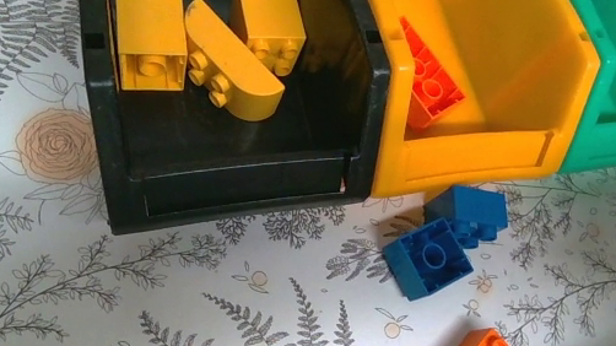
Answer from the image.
Which way along the image's horizontal axis does the blue brick located at [427, 259] need to go to meet the black container located at [198, 176]? Reply with left or right. -> left
The yellow lego located at [265, 20] needs to end up where the black container located at [198, 176] is; how far left/right, up/down and forward/back should it go by the camera's axes? -> 2.4cm to the left; 8.4cm down; 5.2cm back
Is the blue brick located at [427, 259] small enough across to fit between gripper fingers set to 7.8cm? Yes or no? -> yes
